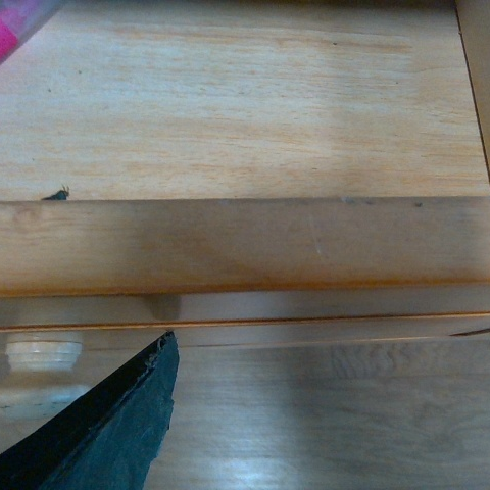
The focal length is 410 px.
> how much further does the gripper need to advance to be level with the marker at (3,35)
15 centimeters
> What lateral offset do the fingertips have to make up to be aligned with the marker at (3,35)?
16 centimeters left
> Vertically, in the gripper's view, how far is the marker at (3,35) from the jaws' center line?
6 centimeters up
